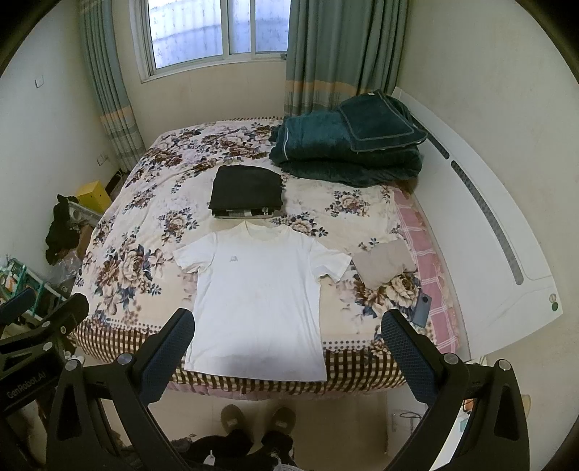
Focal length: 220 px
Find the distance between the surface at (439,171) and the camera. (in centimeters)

approx. 83.4 cm

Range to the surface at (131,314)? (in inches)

approx. 22.9 in

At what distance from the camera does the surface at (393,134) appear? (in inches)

approx. 30.3 in

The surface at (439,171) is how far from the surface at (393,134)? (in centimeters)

approx. 30.6 cm

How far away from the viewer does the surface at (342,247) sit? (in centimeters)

approx. 77.8 cm

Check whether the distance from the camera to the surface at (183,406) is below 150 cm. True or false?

true

